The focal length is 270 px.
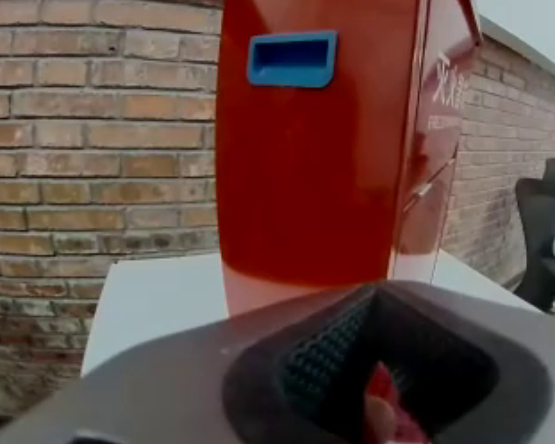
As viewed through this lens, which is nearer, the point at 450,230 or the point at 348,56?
the point at 348,56

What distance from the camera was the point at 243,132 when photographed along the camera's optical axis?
0.219 metres

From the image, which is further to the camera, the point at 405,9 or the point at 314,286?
the point at 314,286

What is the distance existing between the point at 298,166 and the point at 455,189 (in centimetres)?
93.7

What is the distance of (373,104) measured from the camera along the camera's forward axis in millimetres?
137

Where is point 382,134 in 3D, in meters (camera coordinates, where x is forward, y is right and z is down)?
(0.141, 0.059, -0.049)

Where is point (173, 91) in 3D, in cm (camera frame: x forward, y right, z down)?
(51.7, -22.1, -24.6)

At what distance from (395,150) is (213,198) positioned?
0.540 metres

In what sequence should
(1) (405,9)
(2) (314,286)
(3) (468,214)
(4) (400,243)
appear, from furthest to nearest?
(3) (468,214) → (2) (314,286) → (4) (400,243) → (1) (405,9)

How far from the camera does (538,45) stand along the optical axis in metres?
0.513

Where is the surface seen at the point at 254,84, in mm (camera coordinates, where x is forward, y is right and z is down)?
(194, -22, -102)

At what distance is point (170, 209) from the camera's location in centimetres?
62.3

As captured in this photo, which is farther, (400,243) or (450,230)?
(450,230)

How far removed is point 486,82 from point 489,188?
0.487m

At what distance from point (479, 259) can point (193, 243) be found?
4.223ft

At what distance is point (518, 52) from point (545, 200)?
2.186 feet

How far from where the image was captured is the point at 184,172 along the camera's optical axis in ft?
1.952

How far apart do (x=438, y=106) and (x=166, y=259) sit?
2.121ft

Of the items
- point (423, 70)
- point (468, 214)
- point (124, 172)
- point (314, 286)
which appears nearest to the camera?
point (423, 70)

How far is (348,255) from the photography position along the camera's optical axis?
188mm

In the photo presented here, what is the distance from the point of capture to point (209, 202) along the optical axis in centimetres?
63.9

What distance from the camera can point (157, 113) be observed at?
0.529 meters

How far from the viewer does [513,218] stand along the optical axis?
3.691 feet
